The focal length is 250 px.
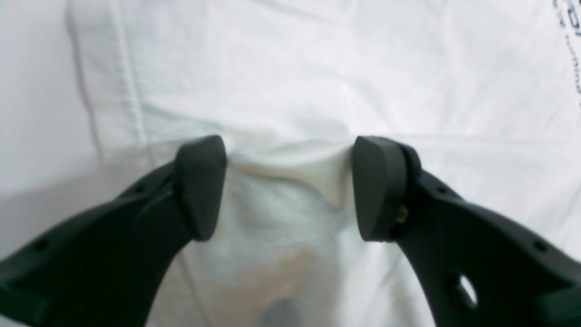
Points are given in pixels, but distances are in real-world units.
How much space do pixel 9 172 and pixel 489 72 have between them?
0.807 ft

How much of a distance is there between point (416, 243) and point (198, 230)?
0.242ft

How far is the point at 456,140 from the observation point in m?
0.132

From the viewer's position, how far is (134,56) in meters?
0.117

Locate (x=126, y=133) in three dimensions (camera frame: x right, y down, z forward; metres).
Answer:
(-0.079, -0.015, 0.115)

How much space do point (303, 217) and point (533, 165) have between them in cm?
12.9

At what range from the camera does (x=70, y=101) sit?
0.113 meters

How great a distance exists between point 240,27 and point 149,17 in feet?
0.142

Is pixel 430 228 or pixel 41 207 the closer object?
pixel 430 228

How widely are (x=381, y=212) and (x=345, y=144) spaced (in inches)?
1.95

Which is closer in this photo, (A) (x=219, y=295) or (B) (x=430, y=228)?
(B) (x=430, y=228)

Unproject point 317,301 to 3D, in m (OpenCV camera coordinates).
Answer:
(0.011, 0.066, 0.121)

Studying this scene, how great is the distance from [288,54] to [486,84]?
109mm

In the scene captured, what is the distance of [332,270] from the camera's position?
0.395 feet

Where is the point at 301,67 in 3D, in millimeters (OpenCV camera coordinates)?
(3, -51, 127)

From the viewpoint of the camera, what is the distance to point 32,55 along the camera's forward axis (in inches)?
4.42

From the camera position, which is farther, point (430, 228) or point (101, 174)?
point (101, 174)

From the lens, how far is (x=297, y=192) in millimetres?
121

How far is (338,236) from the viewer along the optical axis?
12.2 centimetres

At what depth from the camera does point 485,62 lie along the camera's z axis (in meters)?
0.134

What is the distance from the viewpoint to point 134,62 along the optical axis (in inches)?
4.60
